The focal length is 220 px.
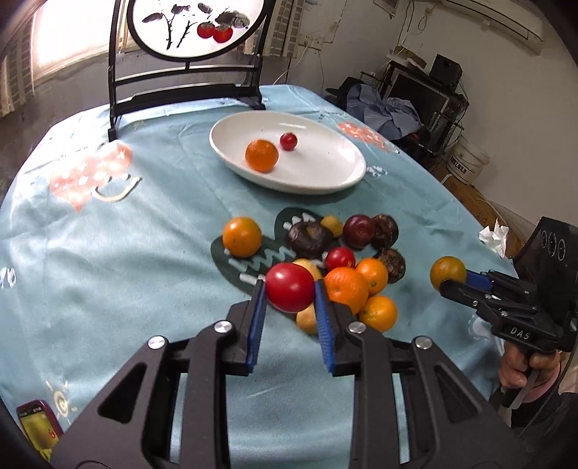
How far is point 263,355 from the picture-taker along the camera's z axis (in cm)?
15.6

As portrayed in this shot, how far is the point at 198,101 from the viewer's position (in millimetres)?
470

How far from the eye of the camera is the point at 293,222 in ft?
0.85

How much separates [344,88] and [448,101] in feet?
2.26

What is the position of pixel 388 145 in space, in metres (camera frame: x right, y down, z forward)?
(0.266, -0.223, 0.523)

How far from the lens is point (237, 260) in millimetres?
210

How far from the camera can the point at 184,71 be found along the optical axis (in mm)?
353

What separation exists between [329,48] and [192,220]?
145.1 centimetres

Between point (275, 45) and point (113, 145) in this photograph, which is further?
point (275, 45)

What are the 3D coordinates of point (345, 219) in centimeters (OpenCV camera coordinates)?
(7.4, -1.2, 28.8)

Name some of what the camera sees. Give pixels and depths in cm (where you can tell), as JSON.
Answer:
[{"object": "small red tomato", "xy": [288, 141], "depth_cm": 35.3}, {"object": "white oval plate", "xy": [325, 173], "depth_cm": 34.6}, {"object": "lone orange", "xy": [241, 236], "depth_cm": 20.0}, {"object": "phone", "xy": [37, 429]}]

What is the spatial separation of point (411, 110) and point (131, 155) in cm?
149.0

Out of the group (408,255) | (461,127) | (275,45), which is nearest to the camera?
(408,255)

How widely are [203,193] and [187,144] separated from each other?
0.14 metres

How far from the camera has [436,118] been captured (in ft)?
3.42

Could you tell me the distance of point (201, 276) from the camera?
7.52 inches

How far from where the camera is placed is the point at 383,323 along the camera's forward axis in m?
0.17

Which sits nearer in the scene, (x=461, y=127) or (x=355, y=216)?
(x=355, y=216)
